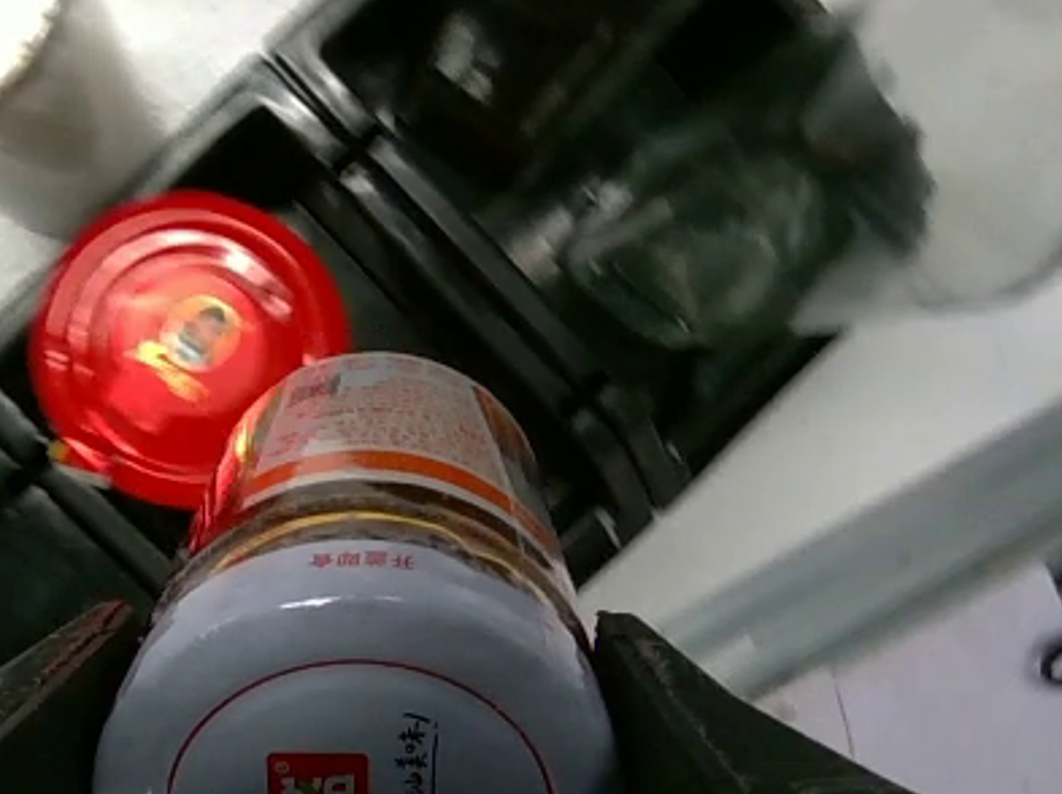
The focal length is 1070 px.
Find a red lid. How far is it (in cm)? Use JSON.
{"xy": [190, 301], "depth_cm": 21.9}
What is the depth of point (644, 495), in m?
0.318
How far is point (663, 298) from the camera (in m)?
0.326
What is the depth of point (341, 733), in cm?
11.2
